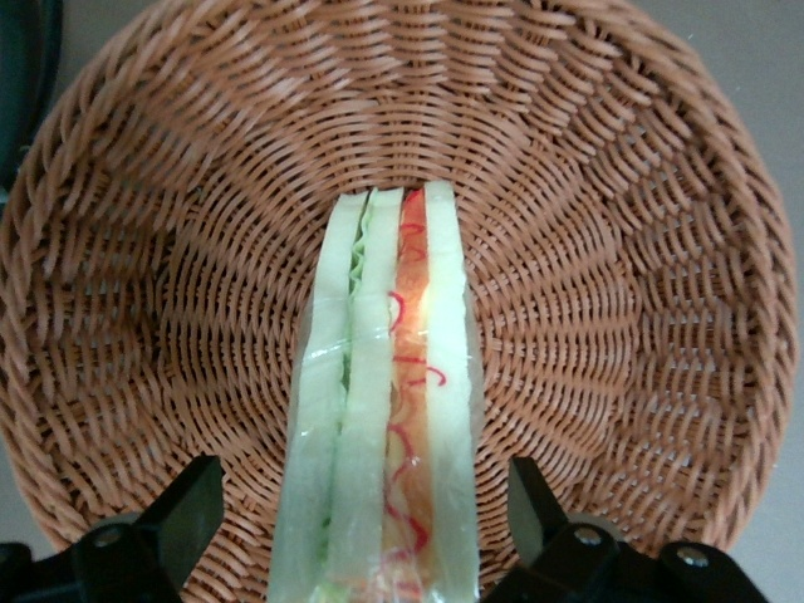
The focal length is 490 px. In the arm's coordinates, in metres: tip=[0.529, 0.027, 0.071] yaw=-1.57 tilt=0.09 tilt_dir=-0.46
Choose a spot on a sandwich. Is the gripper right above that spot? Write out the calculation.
Sandwich: at (388, 402)
Spot straight below the gripper: (369, 464)
Gap right in the image: about 0.007 m
Gap up in the image: about 0.028 m
Image right, in the arm's axes = (cos(yaw), sin(yaw)) = (cos(-1.57), sin(-1.57)) = (0.001, -1.000)
Image up, in the arm's axes = (-sin(yaw), cos(yaw)) = (1.000, 0.001)
Move = gap right * image right + gap up * image up = 0.007 * (0.001, -1.000) + 0.028 * (1.000, 0.001) = (0.028, -0.007) m
Target = tip + move = (0.529, 0.027) + (0.028, -0.007) = (0.557, 0.020) m
Length of the move = sqrt(0.028^2 + (-0.007)^2) = 0.029 m
Lined up (within 0.02 m)? 0.029 >= 0.02, so no
